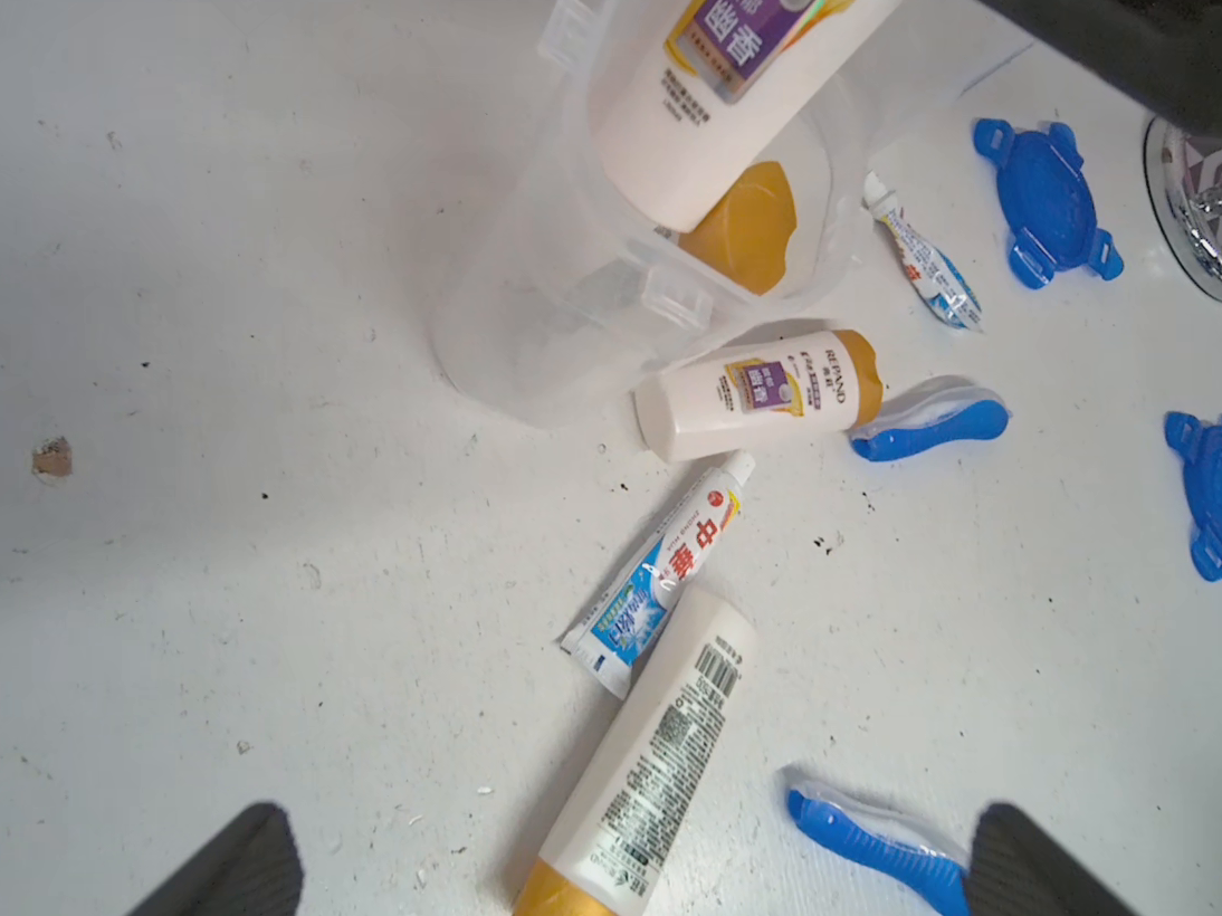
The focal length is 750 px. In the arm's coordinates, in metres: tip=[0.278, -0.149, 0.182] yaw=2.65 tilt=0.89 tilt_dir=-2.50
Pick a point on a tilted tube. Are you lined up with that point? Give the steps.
Tilted tube: pixel (748, 27)
Going straight down, the gripper lands at: (356, 727)
Error right in the image ≈ 0.034 m
Error up in the image ≈ 0.132 m
Image right, in the arm's axes = (cos(yaw), sin(yaw)) = (cos(2.65), sin(2.65)) = (-0.882, 0.472)
Image up, in the arm's axes = (-sin(yaw), cos(yaw)) = (-0.472, -0.882)
Move = error right * image right + error up * image up = 0.034 * (-0.882, 0.472) + 0.132 * (-0.472, -0.882) = (-0.092, -0.100) m
New position = tip + move = (0.278, -0.149) + (-0.092, -0.100) = (0.186, -0.249) m
Length of the move = sqrt((-0.092)^2 + (-0.100)^2) = 0.136 m
Lined up (within 0.02 m)? 0.136 >= 0.02, so no
